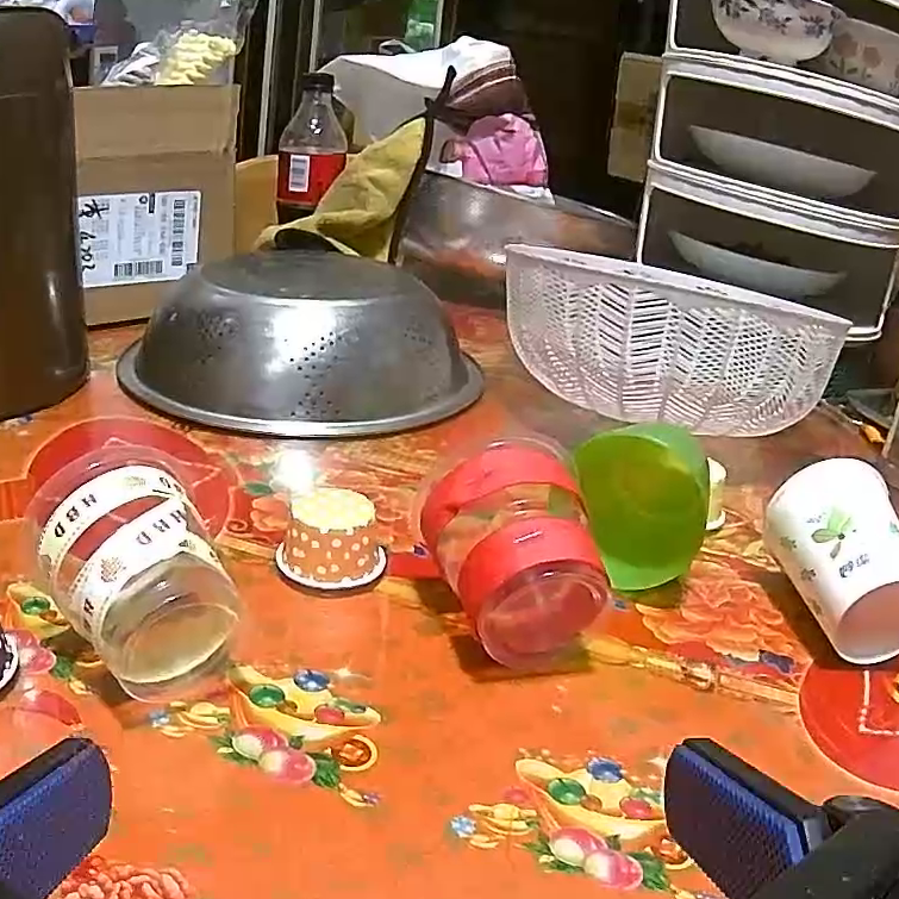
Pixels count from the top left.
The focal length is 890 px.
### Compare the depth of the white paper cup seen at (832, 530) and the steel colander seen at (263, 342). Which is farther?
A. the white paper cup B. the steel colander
B.

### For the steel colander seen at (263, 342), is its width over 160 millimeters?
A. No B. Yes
B.

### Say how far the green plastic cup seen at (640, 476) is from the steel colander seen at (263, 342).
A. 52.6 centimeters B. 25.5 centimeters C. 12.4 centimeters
B.

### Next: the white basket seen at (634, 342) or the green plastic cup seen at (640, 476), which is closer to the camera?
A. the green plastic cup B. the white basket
A.

